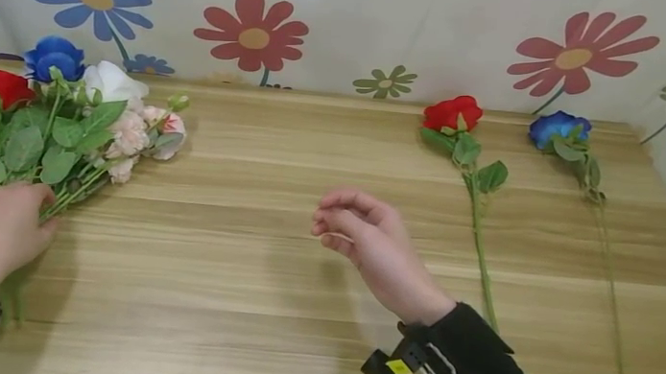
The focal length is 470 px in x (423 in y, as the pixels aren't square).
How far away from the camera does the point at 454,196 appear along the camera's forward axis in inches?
25.28

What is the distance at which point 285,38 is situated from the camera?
610 mm

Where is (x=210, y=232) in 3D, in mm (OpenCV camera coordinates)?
(-145, 61, 553)

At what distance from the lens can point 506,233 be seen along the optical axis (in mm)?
623

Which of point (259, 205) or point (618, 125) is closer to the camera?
point (259, 205)

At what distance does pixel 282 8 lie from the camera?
568mm

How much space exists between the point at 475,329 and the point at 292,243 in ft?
0.778

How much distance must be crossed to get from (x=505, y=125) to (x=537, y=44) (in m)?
0.173

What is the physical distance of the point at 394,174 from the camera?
650 millimetres

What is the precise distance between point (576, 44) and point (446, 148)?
0.215 meters

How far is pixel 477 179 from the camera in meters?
0.660

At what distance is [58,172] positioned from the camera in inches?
19.46

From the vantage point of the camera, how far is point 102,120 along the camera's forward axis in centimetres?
52.3

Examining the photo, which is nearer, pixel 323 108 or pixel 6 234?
pixel 6 234

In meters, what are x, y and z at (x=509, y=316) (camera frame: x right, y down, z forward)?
(0.190, 0.156, 0.558)

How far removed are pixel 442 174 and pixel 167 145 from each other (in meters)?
0.370

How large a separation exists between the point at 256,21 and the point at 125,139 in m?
0.234

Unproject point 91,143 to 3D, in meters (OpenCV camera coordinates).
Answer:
(-0.273, -0.054, 0.503)

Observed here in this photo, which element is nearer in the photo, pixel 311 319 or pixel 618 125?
pixel 311 319

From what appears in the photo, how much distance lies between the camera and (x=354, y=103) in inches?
28.18

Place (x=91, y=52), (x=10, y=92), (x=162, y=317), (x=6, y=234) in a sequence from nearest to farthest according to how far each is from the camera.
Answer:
(x=6, y=234) → (x=162, y=317) → (x=10, y=92) → (x=91, y=52)

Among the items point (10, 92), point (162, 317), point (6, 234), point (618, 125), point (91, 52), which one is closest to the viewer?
point (6, 234)

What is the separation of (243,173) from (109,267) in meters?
0.205
